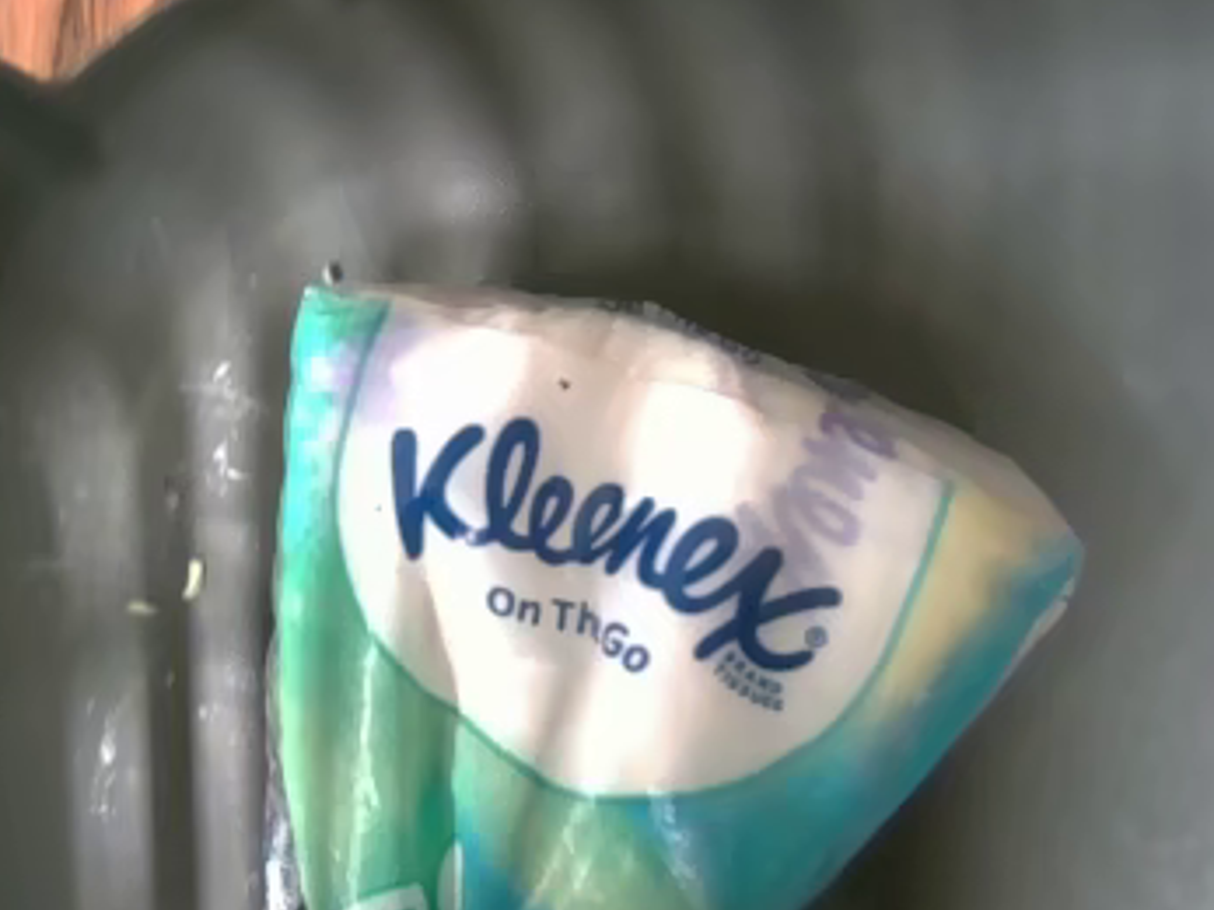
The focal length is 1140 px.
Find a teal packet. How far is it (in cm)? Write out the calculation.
Location: (673, 586)
Endpoints: (280, 735), (929, 768)
Apparent size = √((929 − 280)² + (768 − 735)²) = 650 px
Actual size ≈ 3.9 cm
Depth = focal length × actual size ÷ apparent size = 1140 × 3.9 ÷ 650 = 6.8 cm
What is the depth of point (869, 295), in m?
0.090
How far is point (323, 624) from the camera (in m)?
0.069
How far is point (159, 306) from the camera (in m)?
0.103
